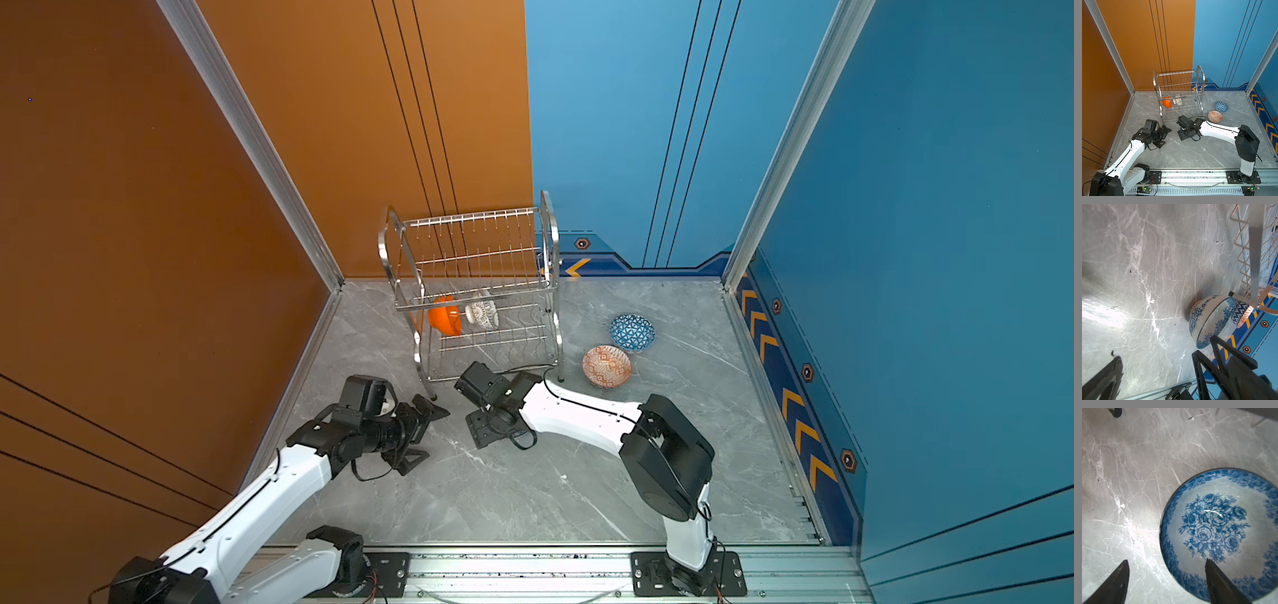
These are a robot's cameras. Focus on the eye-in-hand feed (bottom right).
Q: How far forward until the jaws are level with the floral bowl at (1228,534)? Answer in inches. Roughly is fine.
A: Moving straight along its axis, the tool tip reaches the level of the floral bowl at (1228,534) after 2 in.
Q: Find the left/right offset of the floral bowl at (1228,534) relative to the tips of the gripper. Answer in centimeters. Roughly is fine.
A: The lateral move that lines the hand up with the floral bowl at (1228,534) is 8 cm right.
